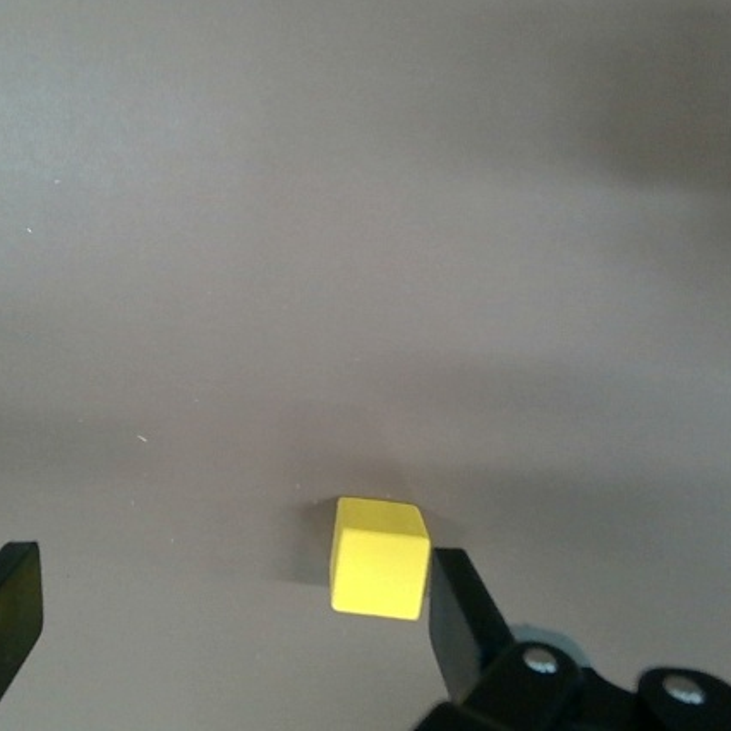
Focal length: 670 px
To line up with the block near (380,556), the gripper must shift right.
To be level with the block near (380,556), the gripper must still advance 19.0 cm.
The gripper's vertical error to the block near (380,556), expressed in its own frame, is 9.2 cm down.
